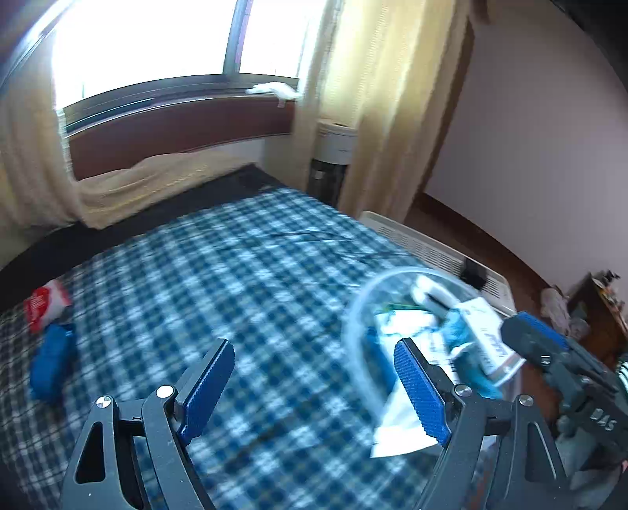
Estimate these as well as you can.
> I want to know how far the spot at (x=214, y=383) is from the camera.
8.4 cm
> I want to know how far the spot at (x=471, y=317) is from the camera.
21.3 cm
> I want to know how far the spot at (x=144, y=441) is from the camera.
12.3 cm
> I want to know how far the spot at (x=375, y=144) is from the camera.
77.7 cm
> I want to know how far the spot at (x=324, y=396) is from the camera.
18.9 cm
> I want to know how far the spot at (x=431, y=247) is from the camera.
64.0 cm
